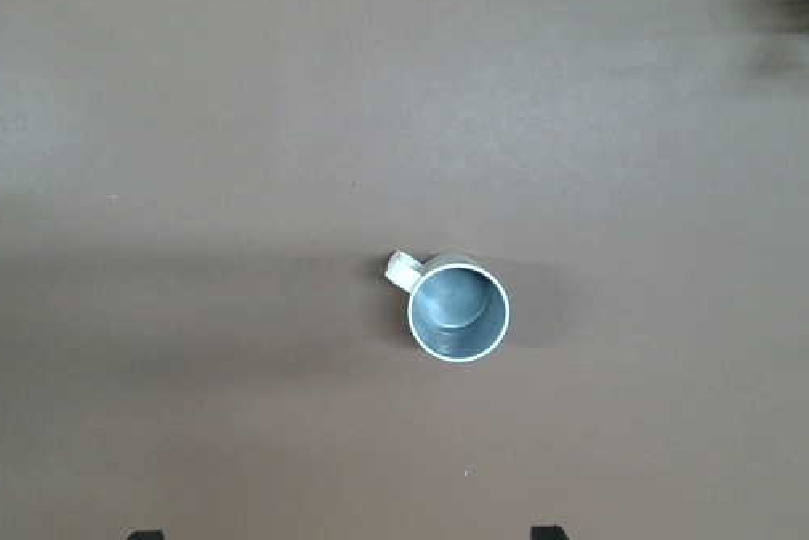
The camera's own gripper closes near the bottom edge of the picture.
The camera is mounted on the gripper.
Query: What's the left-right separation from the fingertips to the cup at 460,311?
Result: Right 8.0 cm
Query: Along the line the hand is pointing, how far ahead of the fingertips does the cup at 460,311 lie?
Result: Approx. 42.7 cm
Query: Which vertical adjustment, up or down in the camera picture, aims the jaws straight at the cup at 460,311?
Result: Up
